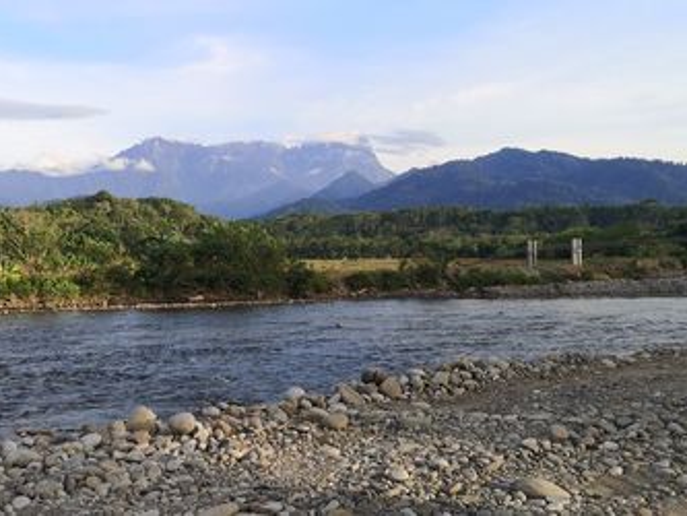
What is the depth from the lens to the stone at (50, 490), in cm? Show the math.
Edge pixels: (34, 489), (62, 489)
Physical span across the view: about 34.1 cm
Span in pixels = 62 - 34 = 28 px
Focal length: about 850 px
Distance from the camera = focal length * physical span / span in pixels = 850 * 34.1 / 28 = 1035.2 cm
